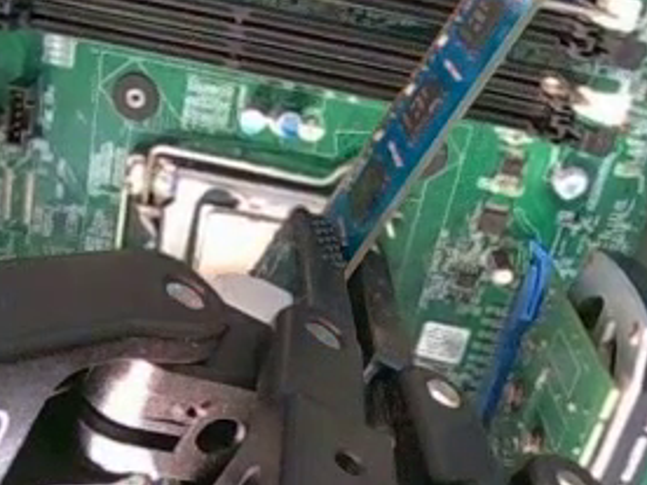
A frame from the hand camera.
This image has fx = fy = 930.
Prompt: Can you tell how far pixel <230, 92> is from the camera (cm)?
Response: 24.0 cm

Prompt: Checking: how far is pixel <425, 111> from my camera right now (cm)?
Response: 16.5 cm

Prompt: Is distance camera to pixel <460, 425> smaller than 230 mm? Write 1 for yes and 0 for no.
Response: 1

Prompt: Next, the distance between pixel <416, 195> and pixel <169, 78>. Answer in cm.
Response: 7.0 cm

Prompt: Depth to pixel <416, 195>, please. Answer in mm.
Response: 249 mm

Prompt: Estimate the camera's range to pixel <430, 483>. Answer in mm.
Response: 111 mm

